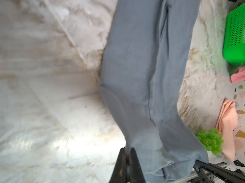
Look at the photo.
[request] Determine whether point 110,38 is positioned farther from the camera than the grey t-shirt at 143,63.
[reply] no
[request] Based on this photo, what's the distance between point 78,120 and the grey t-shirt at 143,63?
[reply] 160 mm
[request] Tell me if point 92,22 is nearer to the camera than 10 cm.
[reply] no
